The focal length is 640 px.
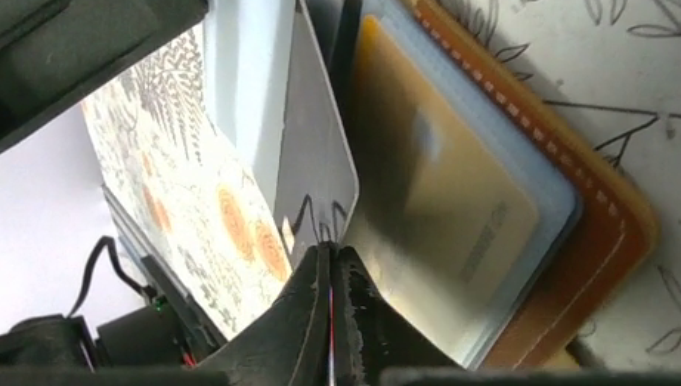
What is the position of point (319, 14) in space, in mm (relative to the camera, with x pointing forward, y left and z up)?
(138, 4, 39)

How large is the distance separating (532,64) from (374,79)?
1.39 inches

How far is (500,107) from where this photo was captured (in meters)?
0.106

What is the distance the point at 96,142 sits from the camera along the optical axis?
67.2 centimetres

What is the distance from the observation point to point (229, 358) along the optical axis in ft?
0.273

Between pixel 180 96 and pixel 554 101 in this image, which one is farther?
pixel 180 96

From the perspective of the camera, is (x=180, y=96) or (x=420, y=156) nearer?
(x=420, y=156)

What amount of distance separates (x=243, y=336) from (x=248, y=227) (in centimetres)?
19.4

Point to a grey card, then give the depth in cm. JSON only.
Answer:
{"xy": [310, 139], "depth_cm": 15.3}

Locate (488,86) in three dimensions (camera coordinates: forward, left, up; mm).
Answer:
(108, -25, 18)

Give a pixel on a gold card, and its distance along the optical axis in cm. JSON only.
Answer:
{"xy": [436, 198], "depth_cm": 12.5}

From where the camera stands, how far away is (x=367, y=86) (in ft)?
0.439

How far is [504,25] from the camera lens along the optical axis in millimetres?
108

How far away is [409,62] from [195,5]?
8.3 cm

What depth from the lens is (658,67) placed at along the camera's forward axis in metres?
0.086

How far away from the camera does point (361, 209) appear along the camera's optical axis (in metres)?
0.155

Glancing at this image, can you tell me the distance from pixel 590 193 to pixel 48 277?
2.537 feet

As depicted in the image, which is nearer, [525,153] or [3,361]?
[525,153]

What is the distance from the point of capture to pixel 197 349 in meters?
0.486
